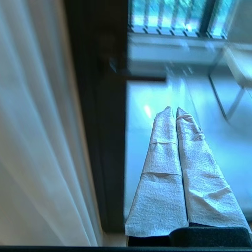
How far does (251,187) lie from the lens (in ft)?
4.472

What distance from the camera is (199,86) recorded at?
1.937 m

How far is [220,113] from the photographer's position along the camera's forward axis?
1762mm

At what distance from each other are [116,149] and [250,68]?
1.319 metres

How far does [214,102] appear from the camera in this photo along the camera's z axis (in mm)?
1833

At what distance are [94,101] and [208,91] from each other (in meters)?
1.586

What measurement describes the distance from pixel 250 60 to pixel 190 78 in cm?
54.0

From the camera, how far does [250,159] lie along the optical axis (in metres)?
1.489

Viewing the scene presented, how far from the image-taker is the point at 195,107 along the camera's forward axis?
1.802 metres

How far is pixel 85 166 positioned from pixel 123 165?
129 mm

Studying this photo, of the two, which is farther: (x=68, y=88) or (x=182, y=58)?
(x=182, y=58)

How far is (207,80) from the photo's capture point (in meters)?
1.984

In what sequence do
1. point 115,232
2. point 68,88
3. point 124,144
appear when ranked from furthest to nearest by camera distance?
point 115,232, point 124,144, point 68,88

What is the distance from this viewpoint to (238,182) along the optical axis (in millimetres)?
1388

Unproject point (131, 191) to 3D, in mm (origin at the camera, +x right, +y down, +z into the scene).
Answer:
(33, 391, 1349)

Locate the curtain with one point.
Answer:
(0, 122)

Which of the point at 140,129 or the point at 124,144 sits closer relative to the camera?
the point at 124,144

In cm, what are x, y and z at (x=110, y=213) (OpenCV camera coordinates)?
(-6.8, 38.8, 101.8)
